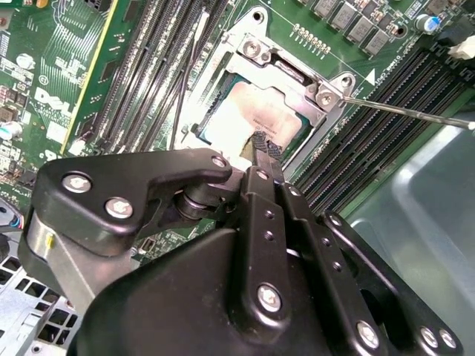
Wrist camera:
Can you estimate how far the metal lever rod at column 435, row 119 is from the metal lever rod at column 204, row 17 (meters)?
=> 0.108 m
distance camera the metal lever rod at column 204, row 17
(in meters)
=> 0.140 m
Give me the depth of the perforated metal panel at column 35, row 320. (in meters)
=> 0.218 m
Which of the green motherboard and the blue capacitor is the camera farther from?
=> the green motherboard
